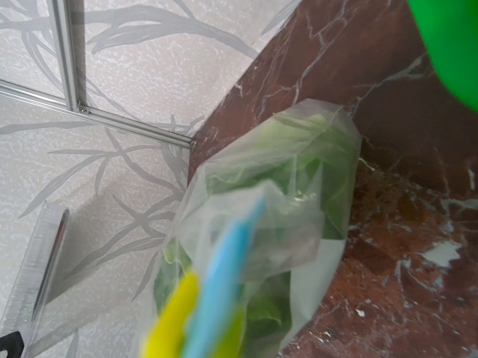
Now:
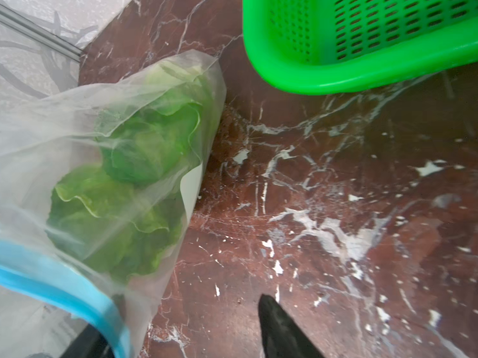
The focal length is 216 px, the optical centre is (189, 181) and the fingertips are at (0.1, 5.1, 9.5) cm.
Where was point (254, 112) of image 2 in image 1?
[451, 177]
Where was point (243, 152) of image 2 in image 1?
[445, 245]
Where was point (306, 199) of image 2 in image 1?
out of view
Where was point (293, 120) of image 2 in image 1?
out of view
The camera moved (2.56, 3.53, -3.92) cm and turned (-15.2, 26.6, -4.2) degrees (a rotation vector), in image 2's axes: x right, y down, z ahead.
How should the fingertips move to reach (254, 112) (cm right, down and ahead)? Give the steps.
Same point in image 1: (451, 177)
Lens distortion: small
Corrected for the turn = (451, 177) rotated by (15.2, -26.6, 4.2) degrees = (289, 139)
Disparity in x = 289 − 254 = 35 px
Pixels from centre = 289 − 189 = 100 px
Depth = (focal length × move right − pixels from centre × move ahead) ÷ disparity = (216 × 2.56 − 100 × (-3.92)) ÷ 35 = (552.96 − (-392)) ÷ 35 = 944.96 ÷ 35 = 27.0 cm
Right of the camera ≈ 8.1 cm
Down from the camera ≈ -8.2 cm
From the fingertips = (right, down, depth) − fingertips = (8.1, -8.2, 27.0) − (0.1, 5.1, 9.5) = (8.0, -13.3, 17.5) cm
Would the fingertips close on that exact spot? no
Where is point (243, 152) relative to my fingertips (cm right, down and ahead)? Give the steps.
Same point in image 1: (445, 245)
Lens distortion: small, but non-square pixels can throw off triangulation
Depth by eye ≈ 26.6 cm
Right of the camera ≈ 6.6 cm
Down from the camera ≈ -3.4 cm
From the fingertips = (right, down, depth) − fingertips = (6.6, -3.4, 26.6) − (0.1, 5.1, 9.5) = (6.5, -8.5, 17.1) cm
Would the fingertips close on that exact spot? no
